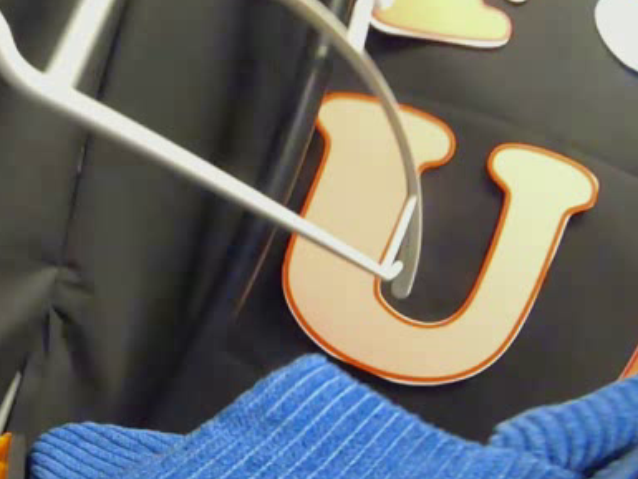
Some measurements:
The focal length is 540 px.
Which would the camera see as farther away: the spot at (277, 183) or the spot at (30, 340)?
The spot at (30, 340).
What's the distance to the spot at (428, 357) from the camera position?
514 mm.
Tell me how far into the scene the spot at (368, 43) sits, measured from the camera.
560 mm.
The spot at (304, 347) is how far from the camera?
541 mm.
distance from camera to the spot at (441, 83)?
544 mm.
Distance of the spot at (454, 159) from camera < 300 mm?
No.
